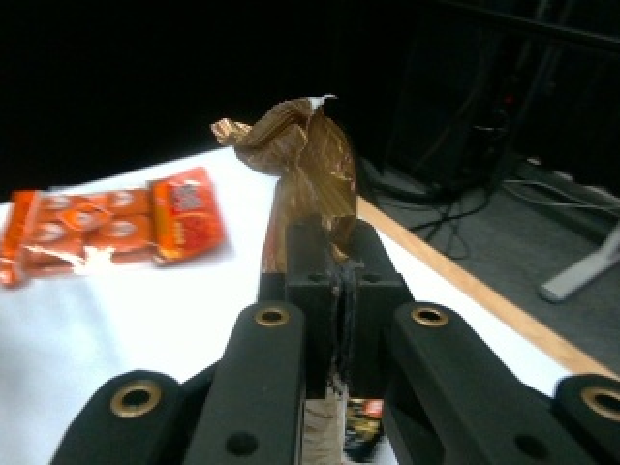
> Give me the range from the camera to the spot at pixel 338,161. (Unit: meters) Answer in a sentence.
Judging by eye, the spot at pixel 338,161 is 0.11 m from the camera.
> The spot at pixel 167,126 is how far from the spot at pixel 537,68? (Unit: meters) Answer in a sentence.
A straight line from the spot at pixel 537,68 to the spot at pixel 167,126 would be 1.20 m long.
> Depth estimate for the spot at pixel 167,126, please. (Unit: meters) Answer in a sentence.
The spot at pixel 167,126 sits 1.31 m from the camera.
> How far does the camera sit from the spot at pixel 485,117? (Unit: meters) Answer in a sentence.
The camera sees the spot at pixel 485,117 at a depth of 1.76 m.
> Is the spot at pixel 537,68 less than 0.7 m from the camera?
No.
> Work out which of the spot at pixel 33,245 and the spot at pixel 266,212 is closer to the camera. Answer in a sentence.
Of the spot at pixel 266,212 and the spot at pixel 33,245, the one nearer the lens is the spot at pixel 33,245.
> What is the distance between the camera and the spot at pixel 367,146? (Unit: meters) Answer in a sentence.
The spot at pixel 367,146 sits 1.71 m from the camera.
> Compute the norm of the vector from the spot at pixel 485,117 to the spot at pixel 33,245. (Unit: meters) Answer in a sentence.
The distance of the spot at pixel 485,117 from the spot at pixel 33,245 is about 1.73 m.
